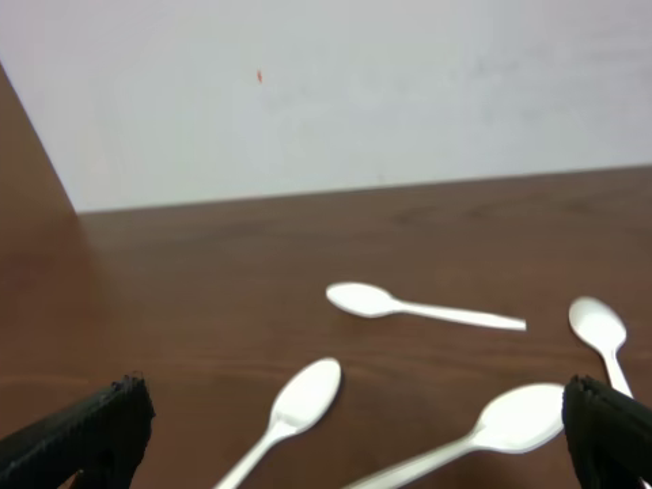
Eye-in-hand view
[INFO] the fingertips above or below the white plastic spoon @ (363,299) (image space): below
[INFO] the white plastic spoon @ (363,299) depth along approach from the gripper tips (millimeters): 257
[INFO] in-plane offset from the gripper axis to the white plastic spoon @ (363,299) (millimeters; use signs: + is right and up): 10, -142
